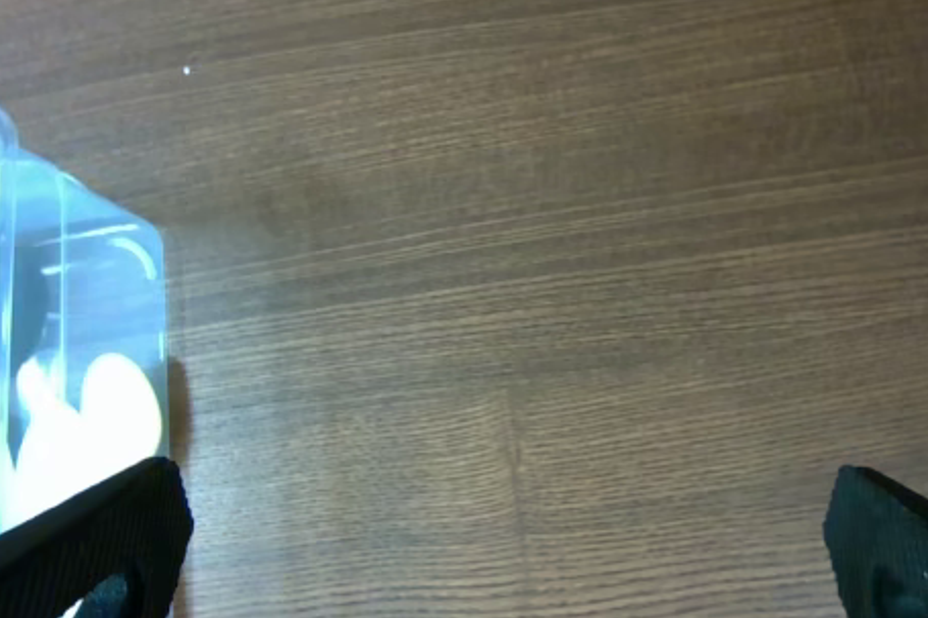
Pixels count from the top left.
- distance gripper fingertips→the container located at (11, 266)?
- 19.0 centimetres
